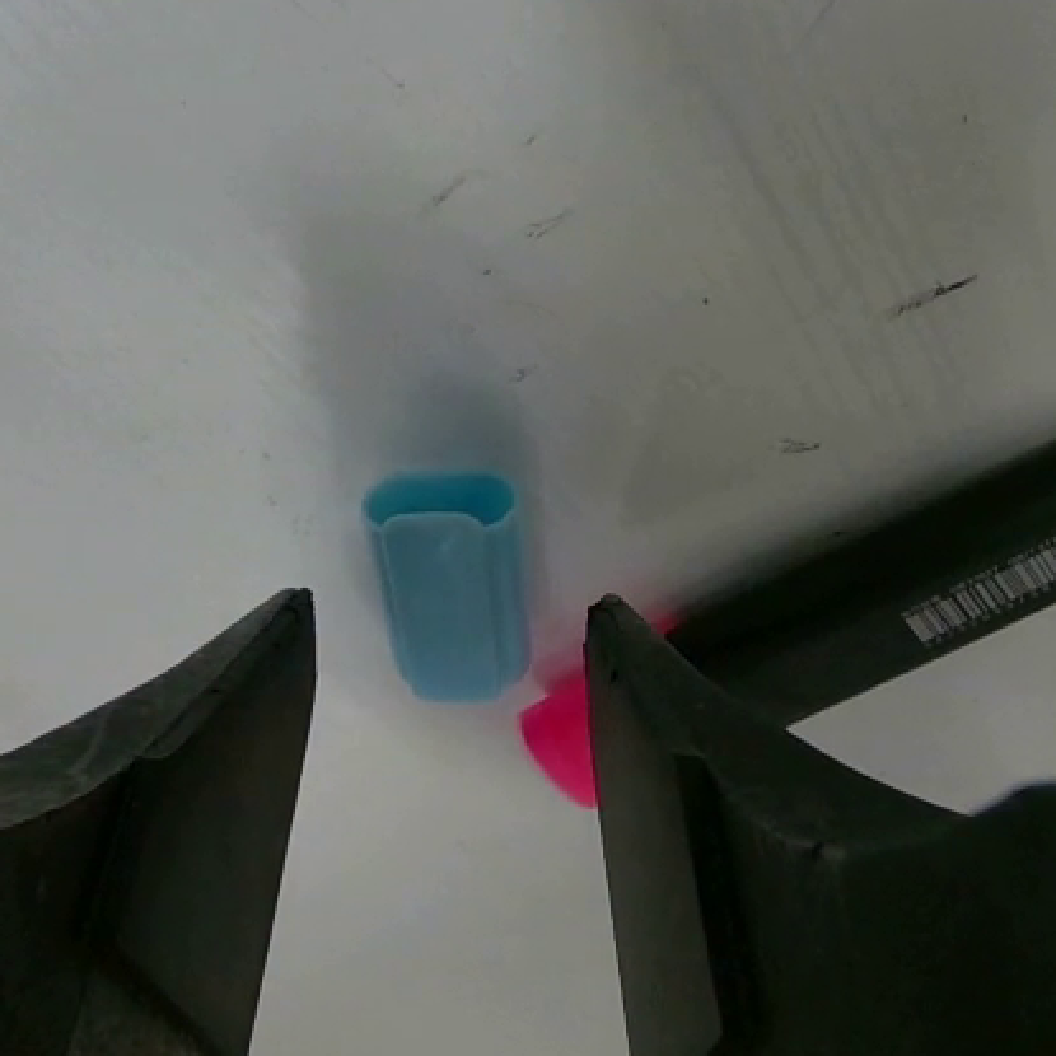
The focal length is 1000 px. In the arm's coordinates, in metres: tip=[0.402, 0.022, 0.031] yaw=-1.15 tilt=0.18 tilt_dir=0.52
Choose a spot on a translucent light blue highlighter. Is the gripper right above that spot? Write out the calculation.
Translucent light blue highlighter: pixel (449, 548)
Where the gripper would land: (446, 611)
Error right in the image ≈ 0.000 m
Error up in the image ≈ 0.012 m
Image right, in the arm's axes = (cos(yaw), sin(yaw)) = (cos(-1.15), sin(-1.15)) = (0.408, -0.913)
Image up, in the arm's axes = (-sin(yaw), cos(yaw)) = (0.913, 0.408)
Move = error right · image right + error up · image up = 0.000 · (0.408, -0.913) + 0.012 · (0.913, 0.408) = (0.011, 0.005) m
New position = tip + move = (0.402, 0.022) + (0.011, 0.005) = (0.413, 0.027) m
Length of the move = √(0.011² + 0.005²) = 0.012 m
Lined up (within 0.02 m)? 0.012 < 0.02, so yes
